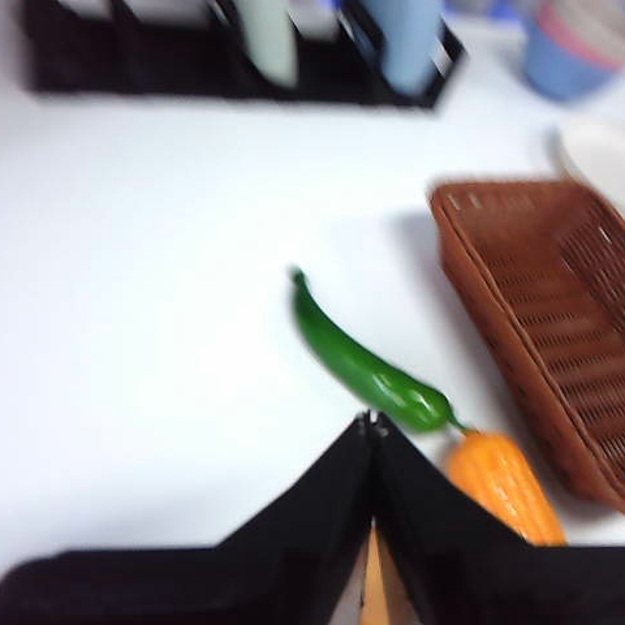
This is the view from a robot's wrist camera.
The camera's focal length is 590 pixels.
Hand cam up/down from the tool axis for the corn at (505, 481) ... down
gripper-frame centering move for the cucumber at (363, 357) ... left by 1 centimetre, down by 9 centimetres
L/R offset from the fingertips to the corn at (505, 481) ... right by 8 centimetres
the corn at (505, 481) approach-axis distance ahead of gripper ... 16 centimetres
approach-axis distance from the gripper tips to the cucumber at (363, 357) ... 24 centimetres
